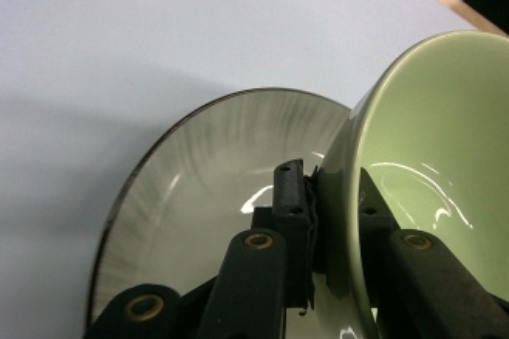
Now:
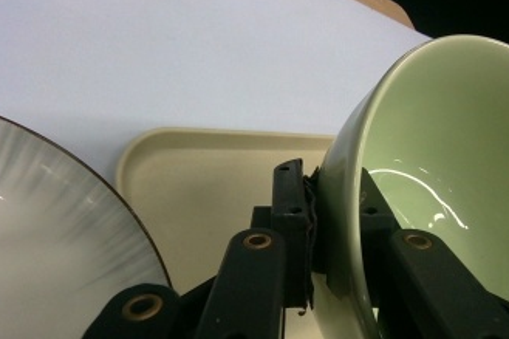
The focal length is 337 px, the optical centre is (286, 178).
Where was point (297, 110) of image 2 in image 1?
hidden
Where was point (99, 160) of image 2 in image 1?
hidden
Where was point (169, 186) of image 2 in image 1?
hidden
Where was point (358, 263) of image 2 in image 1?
on the gripper
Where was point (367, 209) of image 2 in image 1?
on the gripper
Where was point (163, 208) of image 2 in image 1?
hidden
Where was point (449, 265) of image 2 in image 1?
on the gripper
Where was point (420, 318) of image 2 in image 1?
on the gripper
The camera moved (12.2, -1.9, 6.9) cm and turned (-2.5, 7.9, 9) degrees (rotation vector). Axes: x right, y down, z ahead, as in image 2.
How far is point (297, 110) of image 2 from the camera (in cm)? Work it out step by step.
In image 1: hidden, so can't triangulate
Depth ≈ 27.9 cm
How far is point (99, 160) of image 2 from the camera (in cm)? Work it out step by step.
In image 1: hidden, so can't triangulate
Depth ≈ 16.5 cm
